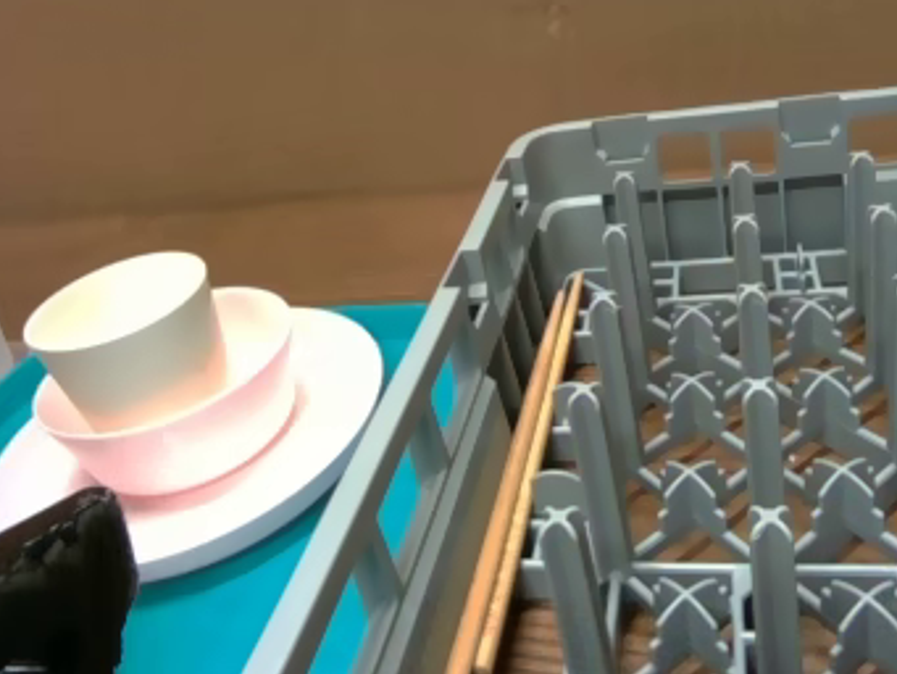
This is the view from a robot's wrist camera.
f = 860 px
Along the tool axis, the cup at pixel column 130, row 333 sits beyond the tool tip by 22.8cm.
In this image, the cup at pixel column 130, row 333 sits on the gripper's left.
